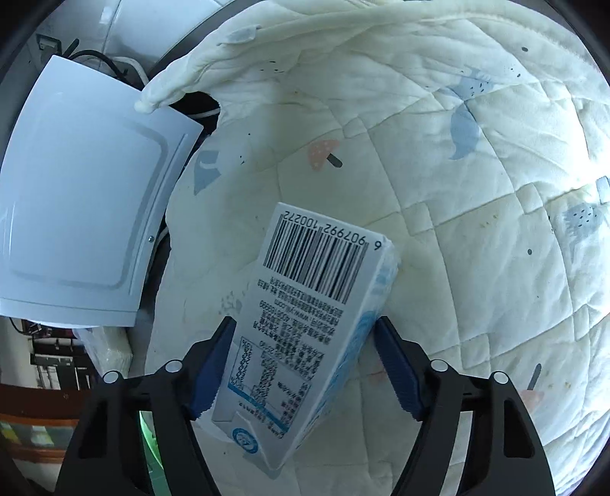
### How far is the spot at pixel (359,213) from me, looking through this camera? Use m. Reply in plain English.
The depth of the spot at pixel (359,213) is 0.135 m.

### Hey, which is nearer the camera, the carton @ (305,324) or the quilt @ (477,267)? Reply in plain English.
Between the carton @ (305,324) and the quilt @ (477,267), the one more in the foreground is the carton.

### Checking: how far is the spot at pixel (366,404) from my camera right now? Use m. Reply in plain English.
The distance between the lens and the spot at pixel (366,404) is 0.114 m.

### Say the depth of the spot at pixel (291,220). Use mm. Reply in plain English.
In camera coordinates, the spot at pixel (291,220) has a depth of 84 mm.

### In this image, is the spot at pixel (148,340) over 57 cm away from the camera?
Nope

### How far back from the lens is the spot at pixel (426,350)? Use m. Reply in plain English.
The spot at pixel (426,350) is at a depth of 0.105 m.

